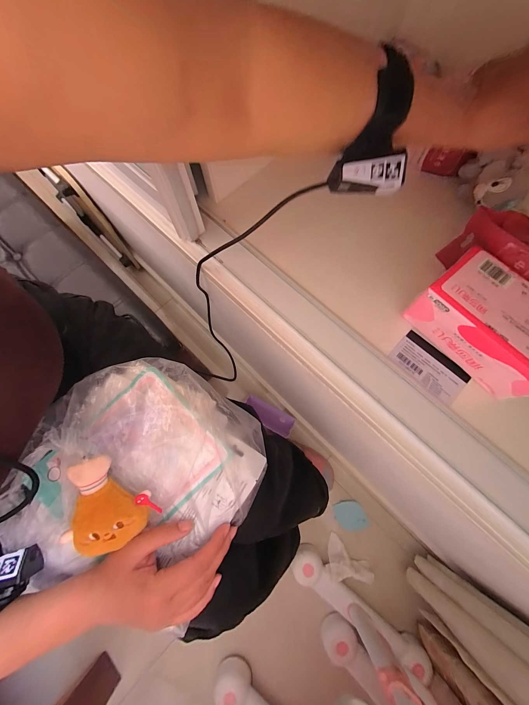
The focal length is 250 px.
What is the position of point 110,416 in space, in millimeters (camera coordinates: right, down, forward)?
(-185, 77, 300)

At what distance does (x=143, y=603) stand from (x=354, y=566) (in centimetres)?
68.8

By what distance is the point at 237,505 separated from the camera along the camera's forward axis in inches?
12.07

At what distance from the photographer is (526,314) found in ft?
0.811

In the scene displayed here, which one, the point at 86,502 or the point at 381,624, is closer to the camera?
the point at 86,502

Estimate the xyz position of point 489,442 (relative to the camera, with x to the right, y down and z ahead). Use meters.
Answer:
(0.247, 0.099, 0.273)

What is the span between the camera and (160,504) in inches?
11.48

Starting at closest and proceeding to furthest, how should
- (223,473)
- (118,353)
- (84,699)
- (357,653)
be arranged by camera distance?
(223,473), (118,353), (84,699), (357,653)

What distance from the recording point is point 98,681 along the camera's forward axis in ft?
1.871

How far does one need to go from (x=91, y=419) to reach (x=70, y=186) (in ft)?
2.304

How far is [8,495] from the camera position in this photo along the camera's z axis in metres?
0.290

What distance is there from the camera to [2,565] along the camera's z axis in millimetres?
265

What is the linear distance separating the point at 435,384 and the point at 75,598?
45.0cm

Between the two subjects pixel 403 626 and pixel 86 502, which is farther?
pixel 403 626

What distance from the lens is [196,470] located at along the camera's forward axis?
0.305 m

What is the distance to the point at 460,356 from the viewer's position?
0.932ft

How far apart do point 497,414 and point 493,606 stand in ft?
1.596

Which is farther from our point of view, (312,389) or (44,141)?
(312,389)

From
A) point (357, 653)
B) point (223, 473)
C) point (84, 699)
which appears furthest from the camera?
point (357, 653)

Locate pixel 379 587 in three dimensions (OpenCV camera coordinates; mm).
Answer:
(311, 637, 677)

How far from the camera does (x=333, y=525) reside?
2.511 ft

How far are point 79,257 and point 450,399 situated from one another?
0.760m

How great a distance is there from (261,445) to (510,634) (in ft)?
1.780
